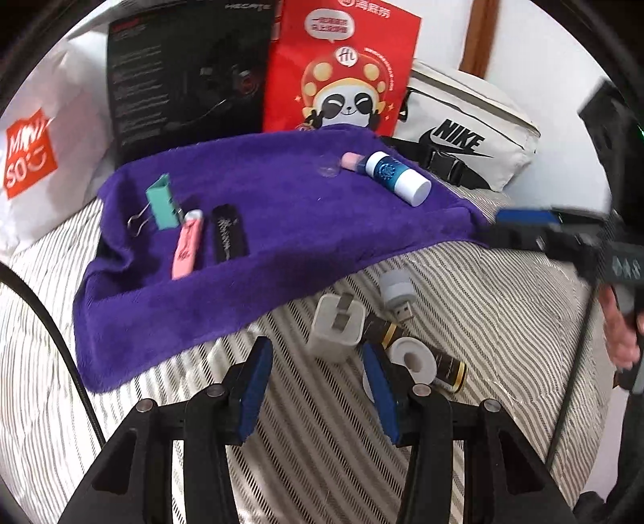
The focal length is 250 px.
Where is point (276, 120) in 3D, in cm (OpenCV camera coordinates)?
(-5.6, -21.6, 28.1)

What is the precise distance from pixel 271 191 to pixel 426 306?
178mm

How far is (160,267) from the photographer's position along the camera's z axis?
15.7cm

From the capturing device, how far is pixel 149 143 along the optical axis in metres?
0.224

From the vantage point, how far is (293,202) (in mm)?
225

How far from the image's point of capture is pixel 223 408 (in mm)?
69

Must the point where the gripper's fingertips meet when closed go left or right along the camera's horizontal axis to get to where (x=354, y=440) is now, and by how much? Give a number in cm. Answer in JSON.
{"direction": "right", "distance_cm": 1.9}

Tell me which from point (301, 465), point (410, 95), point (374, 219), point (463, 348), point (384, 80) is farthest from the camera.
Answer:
point (410, 95)

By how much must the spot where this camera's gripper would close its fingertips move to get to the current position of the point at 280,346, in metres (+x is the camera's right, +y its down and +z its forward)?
(-0.022, 0.004, 0.010)

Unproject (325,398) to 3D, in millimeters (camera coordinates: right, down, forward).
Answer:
(4, 64, 124)

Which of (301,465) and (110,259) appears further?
(110,259)

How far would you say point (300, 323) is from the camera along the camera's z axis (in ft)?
0.498

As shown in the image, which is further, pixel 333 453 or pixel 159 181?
pixel 159 181

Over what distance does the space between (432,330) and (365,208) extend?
0.134m

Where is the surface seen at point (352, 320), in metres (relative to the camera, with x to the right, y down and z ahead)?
(0.018, 0.021, 0.127)

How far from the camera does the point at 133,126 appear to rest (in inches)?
7.65

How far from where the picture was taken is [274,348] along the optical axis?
139mm

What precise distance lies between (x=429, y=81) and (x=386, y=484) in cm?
51.6

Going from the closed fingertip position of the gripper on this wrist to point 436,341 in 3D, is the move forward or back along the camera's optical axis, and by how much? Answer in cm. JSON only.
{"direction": "forward", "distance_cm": 2.5}

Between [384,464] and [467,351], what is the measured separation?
0.100 meters

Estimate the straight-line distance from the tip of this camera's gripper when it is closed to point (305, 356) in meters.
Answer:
0.015

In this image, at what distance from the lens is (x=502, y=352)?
15.3cm

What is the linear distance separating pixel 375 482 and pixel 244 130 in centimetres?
38.6

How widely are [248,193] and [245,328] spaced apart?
14.3cm

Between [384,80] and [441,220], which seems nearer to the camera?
[441,220]

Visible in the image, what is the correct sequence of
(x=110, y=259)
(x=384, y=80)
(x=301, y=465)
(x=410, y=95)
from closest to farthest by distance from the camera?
1. (x=301, y=465)
2. (x=110, y=259)
3. (x=384, y=80)
4. (x=410, y=95)

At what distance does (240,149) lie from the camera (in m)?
0.253
